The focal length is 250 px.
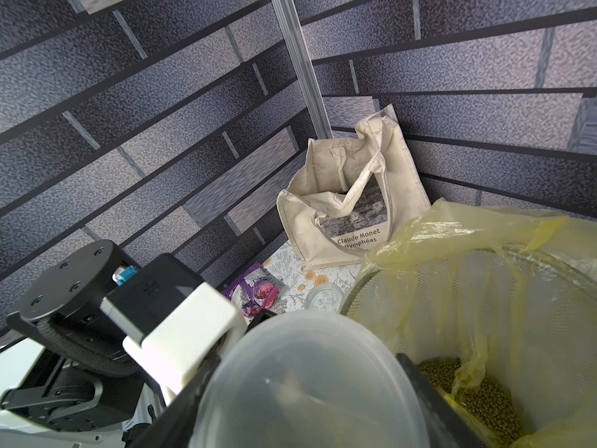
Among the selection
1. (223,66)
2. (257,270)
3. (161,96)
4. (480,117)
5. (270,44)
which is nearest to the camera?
(480,117)

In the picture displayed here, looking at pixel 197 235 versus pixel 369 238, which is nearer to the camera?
pixel 369 238

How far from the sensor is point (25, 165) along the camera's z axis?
1.481 ft

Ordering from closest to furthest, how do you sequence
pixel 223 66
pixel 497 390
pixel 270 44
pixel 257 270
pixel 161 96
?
pixel 497 390 < pixel 161 96 < pixel 223 66 < pixel 270 44 < pixel 257 270

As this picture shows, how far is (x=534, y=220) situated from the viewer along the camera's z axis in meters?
0.183

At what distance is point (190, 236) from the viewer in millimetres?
668

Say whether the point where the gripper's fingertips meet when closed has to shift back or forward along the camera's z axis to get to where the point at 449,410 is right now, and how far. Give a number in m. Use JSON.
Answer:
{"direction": "back", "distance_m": 0.027}

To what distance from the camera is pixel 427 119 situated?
525 millimetres

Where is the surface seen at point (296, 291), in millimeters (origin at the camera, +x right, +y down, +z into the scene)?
(-4, 165, 658)

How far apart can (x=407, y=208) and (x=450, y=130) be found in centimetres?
17.1

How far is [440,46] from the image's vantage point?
1.401ft

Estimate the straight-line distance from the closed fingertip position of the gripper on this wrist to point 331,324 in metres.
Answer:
0.019

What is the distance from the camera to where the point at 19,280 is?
49.6cm

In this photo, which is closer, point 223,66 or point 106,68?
point 106,68

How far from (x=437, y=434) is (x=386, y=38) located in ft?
1.934

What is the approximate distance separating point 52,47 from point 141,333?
0.570 meters

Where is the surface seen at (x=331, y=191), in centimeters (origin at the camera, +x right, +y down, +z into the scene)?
(8.4, -7.6, 62.4)

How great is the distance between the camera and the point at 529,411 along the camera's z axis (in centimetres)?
31.9

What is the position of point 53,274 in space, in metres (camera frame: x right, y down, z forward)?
(-0.155, 0.030, 0.162)

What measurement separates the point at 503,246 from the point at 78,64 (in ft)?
2.206

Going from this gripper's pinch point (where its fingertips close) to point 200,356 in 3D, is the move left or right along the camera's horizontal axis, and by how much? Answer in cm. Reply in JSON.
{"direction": "left", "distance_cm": 3.8}

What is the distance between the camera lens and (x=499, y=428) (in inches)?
13.12

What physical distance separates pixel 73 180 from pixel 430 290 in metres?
0.643

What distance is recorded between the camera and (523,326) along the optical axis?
26.7 cm

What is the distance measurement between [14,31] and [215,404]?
60.9cm

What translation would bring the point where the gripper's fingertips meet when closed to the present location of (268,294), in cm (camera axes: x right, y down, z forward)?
(-7.8, 11.8, 55.4)
